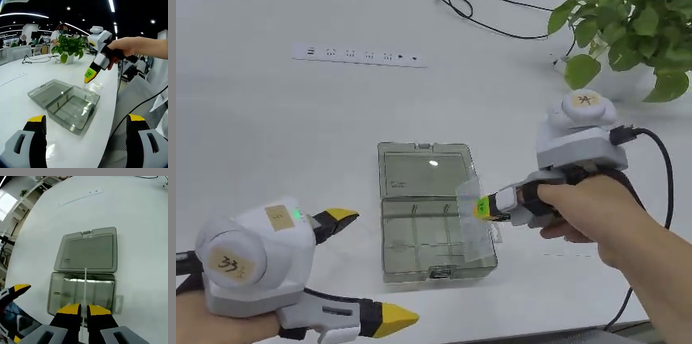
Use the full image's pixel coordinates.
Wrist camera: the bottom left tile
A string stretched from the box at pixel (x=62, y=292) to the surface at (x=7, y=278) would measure 0.59 m.
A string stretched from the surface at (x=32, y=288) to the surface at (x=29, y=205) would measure 3.95 m.
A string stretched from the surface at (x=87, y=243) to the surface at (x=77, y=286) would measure 0.12 m.
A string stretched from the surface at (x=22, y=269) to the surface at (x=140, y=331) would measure 0.54 m.
